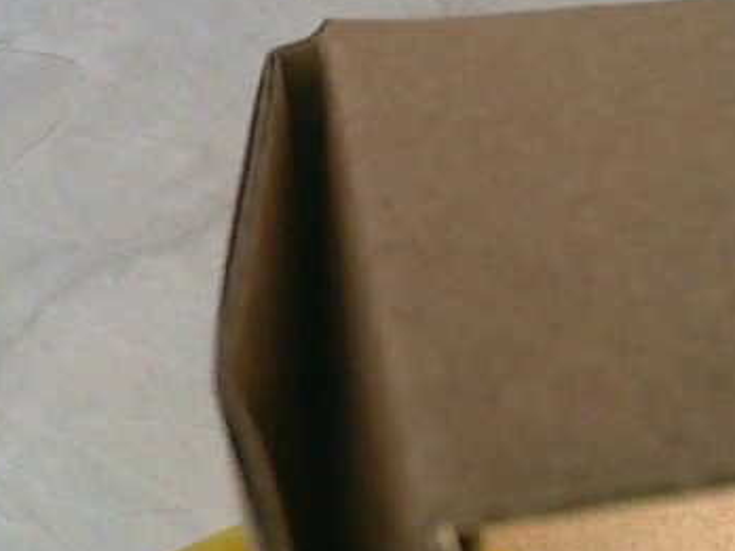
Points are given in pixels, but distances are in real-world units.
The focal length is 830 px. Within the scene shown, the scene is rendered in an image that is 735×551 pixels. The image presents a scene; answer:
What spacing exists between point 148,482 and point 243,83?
13.1 centimetres

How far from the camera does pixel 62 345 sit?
268 millimetres

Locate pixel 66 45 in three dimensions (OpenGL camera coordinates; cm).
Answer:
(-9.7, 7.4, -25.9)

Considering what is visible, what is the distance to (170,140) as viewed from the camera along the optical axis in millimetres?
257

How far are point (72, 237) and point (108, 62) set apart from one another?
0.057 m

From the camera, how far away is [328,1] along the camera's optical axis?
247 millimetres

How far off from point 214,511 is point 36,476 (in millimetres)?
62

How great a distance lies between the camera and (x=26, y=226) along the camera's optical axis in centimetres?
26.6

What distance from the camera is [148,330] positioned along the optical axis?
264mm

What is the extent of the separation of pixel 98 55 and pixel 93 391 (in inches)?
4.26

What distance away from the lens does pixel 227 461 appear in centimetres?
26.4

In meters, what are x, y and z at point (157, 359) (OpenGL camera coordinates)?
(-0.067, -0.027, -0.264)

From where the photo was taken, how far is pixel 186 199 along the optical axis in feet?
0.847

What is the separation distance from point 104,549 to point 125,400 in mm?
51

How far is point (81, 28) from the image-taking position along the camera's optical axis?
258 millimetres

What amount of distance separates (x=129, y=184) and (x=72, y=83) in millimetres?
38

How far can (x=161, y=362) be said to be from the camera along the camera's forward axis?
26.4 cm

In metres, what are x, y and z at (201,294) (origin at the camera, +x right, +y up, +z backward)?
(-0.052, -0.006, -0.260)
